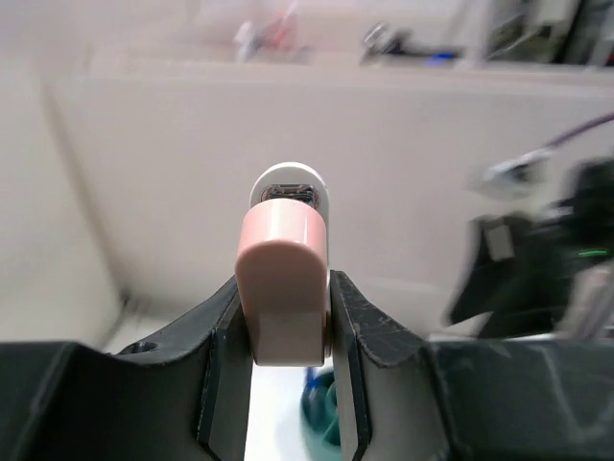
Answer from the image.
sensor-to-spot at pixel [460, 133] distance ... 56.3 cm
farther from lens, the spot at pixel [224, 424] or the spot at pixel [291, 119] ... The spot at pixel [291, 119]
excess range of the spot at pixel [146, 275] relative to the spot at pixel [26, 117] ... 27.7 cm
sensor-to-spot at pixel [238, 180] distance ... 67.6 cm
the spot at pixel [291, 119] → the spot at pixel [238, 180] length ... 15.3 cm
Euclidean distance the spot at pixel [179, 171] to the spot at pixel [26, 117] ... 24.0 cm
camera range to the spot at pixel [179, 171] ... 68.1 cm
